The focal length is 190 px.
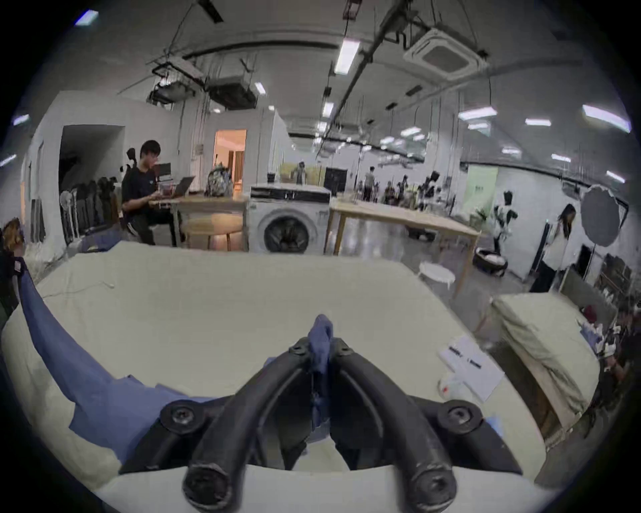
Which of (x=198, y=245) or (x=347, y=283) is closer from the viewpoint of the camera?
(x=347, y=283)

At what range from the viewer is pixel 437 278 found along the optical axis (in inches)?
45.72

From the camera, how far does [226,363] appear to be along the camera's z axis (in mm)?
345

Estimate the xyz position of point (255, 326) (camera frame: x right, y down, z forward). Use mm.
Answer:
(-172, 185, 467)

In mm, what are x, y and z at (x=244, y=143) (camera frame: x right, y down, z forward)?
(-2460, -3670, 5149)

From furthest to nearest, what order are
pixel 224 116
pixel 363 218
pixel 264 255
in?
pixel 224 116
pixel 363 218
pixel 264 255

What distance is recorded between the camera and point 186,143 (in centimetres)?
414.2

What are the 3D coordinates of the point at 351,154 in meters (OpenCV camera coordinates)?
(1.268, -4.226, 7.081)

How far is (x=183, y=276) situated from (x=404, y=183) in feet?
22.15

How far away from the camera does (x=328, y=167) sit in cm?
730.1

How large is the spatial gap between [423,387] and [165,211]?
2308mm

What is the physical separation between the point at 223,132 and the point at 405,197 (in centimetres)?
646.7

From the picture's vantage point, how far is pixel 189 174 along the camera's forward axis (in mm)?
4566

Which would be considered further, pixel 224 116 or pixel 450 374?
pixel 224 116

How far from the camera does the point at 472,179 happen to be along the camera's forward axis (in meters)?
3.58

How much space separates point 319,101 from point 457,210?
6597mm

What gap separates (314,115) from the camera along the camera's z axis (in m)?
6.39

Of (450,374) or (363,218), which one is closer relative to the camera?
(450,374)

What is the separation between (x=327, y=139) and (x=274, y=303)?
805.4 centimetres

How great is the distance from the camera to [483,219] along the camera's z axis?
2.66 m

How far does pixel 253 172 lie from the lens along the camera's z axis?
550.5cm

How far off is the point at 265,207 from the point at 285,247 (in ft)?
1.16

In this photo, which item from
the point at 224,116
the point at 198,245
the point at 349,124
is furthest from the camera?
the point at 349,124
